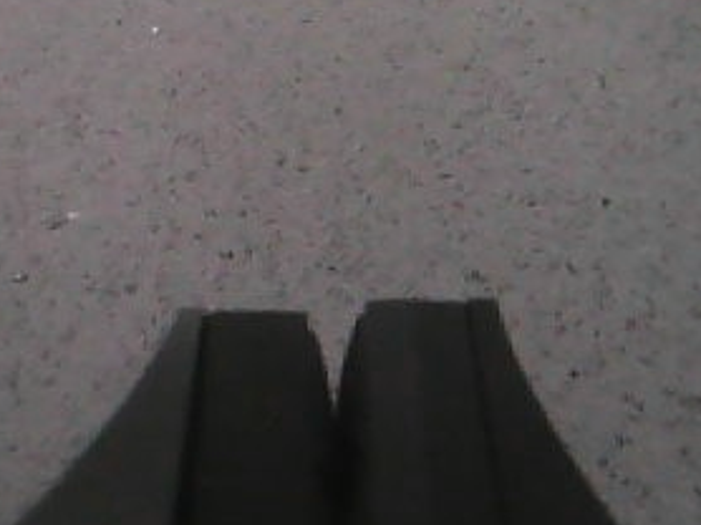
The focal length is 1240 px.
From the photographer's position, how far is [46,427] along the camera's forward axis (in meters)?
0.245

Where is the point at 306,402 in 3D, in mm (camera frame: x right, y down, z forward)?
(-3, 11, 99)

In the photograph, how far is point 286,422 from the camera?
0.318ft

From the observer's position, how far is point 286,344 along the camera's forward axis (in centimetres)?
10.7

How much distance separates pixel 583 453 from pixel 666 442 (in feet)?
0.049

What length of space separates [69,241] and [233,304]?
1.92 inches

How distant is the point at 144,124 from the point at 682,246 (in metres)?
0.142

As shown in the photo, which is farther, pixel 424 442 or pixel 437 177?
pixel 437 177

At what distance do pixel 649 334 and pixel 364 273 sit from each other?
0.060 metres

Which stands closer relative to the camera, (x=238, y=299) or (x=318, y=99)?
(x=238, y=299)

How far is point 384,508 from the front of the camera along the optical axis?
0.282 ft

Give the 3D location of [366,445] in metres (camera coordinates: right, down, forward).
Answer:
(0.001, 0.013, 0.092)

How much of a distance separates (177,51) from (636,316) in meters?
0.168

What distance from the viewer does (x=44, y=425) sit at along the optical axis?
9.68 inches

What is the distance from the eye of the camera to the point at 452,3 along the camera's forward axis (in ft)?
1.210

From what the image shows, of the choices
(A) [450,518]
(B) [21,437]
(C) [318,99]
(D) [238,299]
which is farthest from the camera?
(C) [318,99]

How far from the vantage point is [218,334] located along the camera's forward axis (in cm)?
10.8

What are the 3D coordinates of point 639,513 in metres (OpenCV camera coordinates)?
(0.048, 0.041, 0.218)

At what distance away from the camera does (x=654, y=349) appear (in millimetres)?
247

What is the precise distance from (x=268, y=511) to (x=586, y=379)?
6.36 inches

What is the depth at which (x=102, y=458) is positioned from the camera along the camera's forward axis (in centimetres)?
9.0

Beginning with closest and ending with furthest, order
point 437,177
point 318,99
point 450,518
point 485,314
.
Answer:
point 450,518 < point 485,314 < point 437,177 < point 318,99

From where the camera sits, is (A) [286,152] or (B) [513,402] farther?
(A) [286,152]
